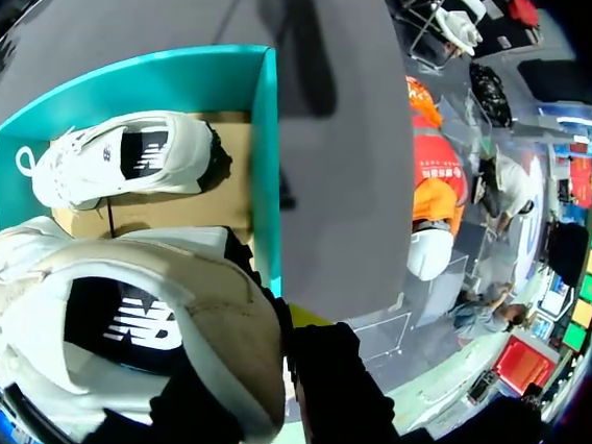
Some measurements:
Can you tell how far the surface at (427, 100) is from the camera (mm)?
About 1087 mm.
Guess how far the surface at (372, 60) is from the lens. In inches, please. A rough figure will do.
That's 12 in.
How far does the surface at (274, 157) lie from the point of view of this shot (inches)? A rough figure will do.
Roughly 6 in from the viewpoint.
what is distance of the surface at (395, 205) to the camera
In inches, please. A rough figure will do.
The camera is 14 in from the surface at (395, 205).
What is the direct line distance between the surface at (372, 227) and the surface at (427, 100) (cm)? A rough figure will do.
It comes to 132 cm.
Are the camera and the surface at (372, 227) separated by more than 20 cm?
Yes.
